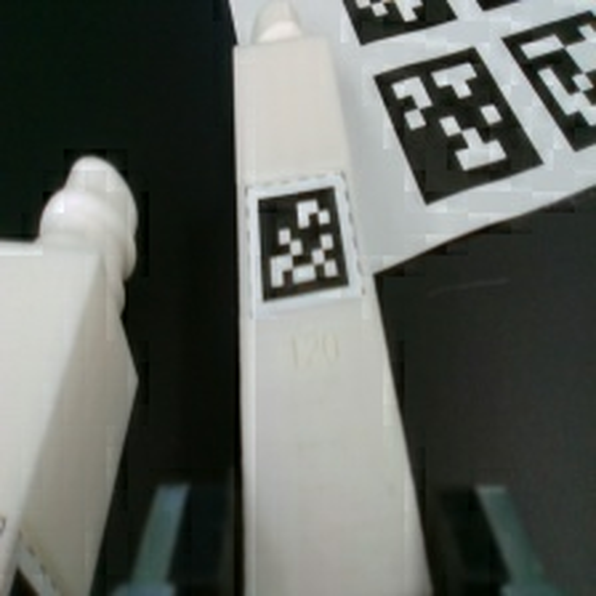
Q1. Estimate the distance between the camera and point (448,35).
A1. Around 18.7 cm

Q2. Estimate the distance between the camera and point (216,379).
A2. Around 12.1 cm

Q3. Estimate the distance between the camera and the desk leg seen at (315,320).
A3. Around 9.1 cm

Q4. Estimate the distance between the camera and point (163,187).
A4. Around 15.4 cm

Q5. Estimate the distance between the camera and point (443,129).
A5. Around 16.1 cm

